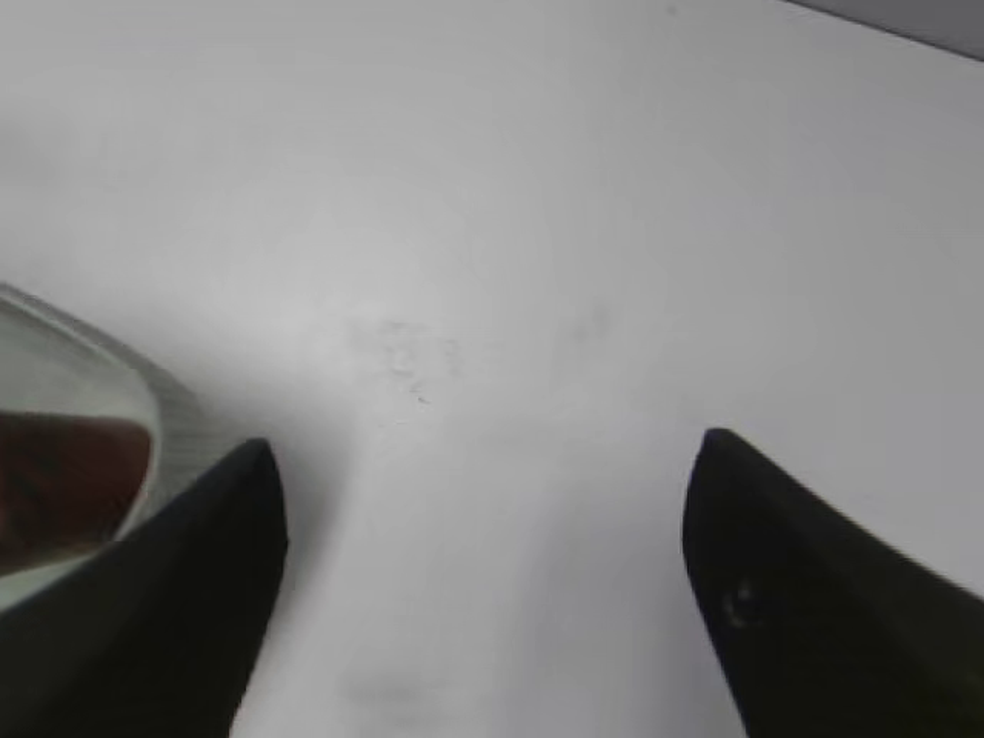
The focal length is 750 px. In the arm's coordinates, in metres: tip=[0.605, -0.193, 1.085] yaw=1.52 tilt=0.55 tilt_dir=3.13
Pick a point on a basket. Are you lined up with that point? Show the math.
Basket: pixel (108, 377)
Spot straight below the gripper: (489, 454)
Error right in the picture: about -0.207 m
Error up in the picture: about 0.044 m
Picture right, in the arm's axes = (cos(yaw), sin(yaw)) = (cos(1.52), sin(1.52)) = (0.051, 0.999)
Picture up, in the arm's axes = (-sin(yaw), cos(yaw)) = (-0.999, 0.051)
Move = error right * picture right + error up * picture up = -0.207 * (0.051, 0.999) + 0.044 * (-0.999, 0.051) = (-0.055, -0.205) m
Target = tip + move = (0.605, -0.193) + (-0.055, -0.205) = (0.550, -0.398) m
Length of the move = sqrt((-0.055)^2 + (-0.205)^2) = 0.212 m
Lined up (within 0.02 m)? 0.212 >= 0.02, so no
